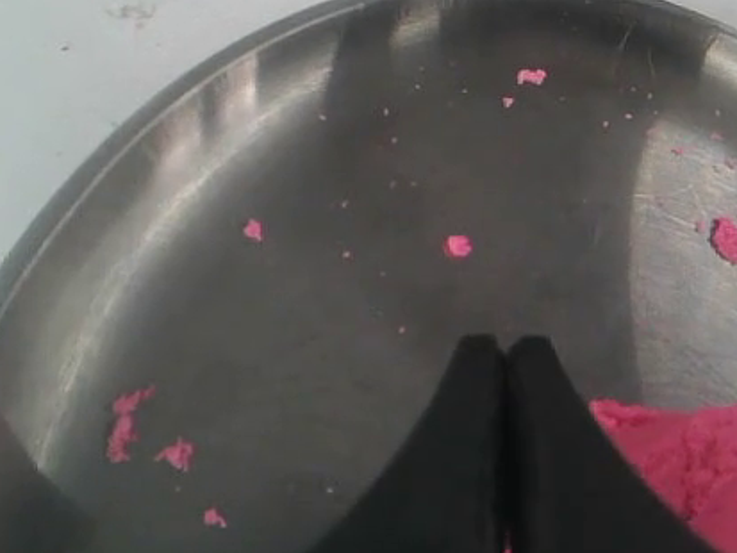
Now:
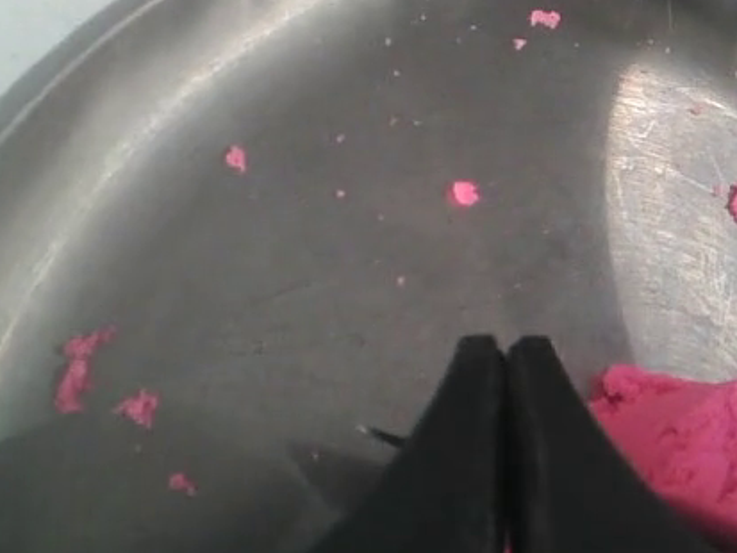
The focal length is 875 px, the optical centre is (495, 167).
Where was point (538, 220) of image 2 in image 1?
[527, 265]
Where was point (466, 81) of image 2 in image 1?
[459, 141]
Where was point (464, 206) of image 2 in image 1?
[459, 257]
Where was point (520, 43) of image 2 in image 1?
[508, 101]
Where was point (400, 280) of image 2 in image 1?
[402, 330]
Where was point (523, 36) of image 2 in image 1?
[512, 95]
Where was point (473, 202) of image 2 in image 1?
[467, 253]
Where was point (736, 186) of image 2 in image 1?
[717, 220]
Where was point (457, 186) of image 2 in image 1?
[452, 239]
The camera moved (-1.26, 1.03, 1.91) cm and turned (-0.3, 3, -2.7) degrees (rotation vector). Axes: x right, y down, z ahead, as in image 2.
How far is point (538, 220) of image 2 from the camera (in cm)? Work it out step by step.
In image 1: (527, 265)
Lens distortion: small
Corrected for the turn = (527, 265) rotated by (0.3, -3, 2.7) degrees = (477, 261)
Parallax in x = 477 - 538 = -61 px
Pixels from centre = 477 - 495 = -18 px
Depth = (focal length * move right - pixels from centre * move ahead) / parallax = (875 * (-1.26) - (-18) * 1.91) / (-61) = (-1102.5 - (-34.38)) / (-61) = -1068.12 / (-61) = 17.5 cm
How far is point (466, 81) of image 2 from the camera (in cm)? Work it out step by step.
In image 1: (459, 141)
Lens distortion: small
Corrected for the turn = (459, 141) rotated by (0.3, -3, 2.7) degrees = (414, 134)
Parallax in y = 134 - 81 = 53 px
Pixels from centre = 134 - 167 = -33 px
Depth = (focal length * move down - pixels from centre * move ahead) / parallax = (875 * 1.03 - (-33) * 1.91) / 53 = (901.25 - (-63.03)) / 53 = 964.28 / 53 = 18.2 cm
